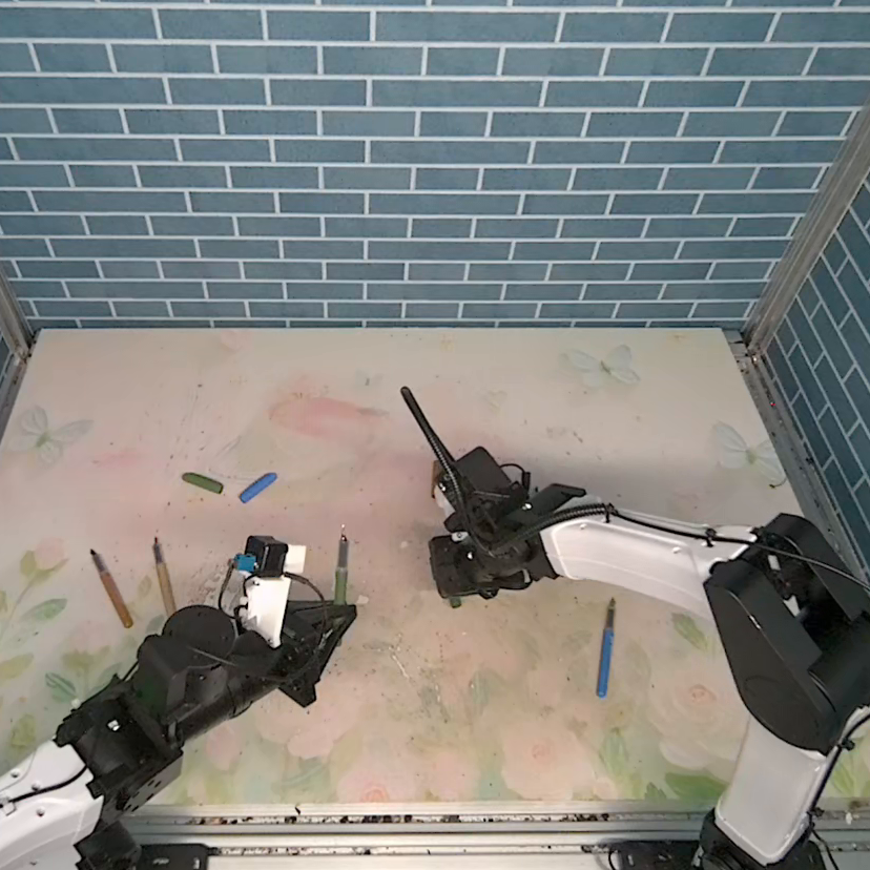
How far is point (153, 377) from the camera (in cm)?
119.8
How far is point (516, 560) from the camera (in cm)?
70.1
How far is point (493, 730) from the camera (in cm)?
85.2
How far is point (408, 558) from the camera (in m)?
0.991
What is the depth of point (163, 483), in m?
1.069
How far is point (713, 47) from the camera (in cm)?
92.3
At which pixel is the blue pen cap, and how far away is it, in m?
(262, 483), 1.051 m
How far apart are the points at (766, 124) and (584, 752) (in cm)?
80.7
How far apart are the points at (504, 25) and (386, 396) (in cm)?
52.4
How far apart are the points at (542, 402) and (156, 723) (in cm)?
75.5
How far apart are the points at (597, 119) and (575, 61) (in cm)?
9.2
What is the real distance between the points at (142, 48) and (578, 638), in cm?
86.8
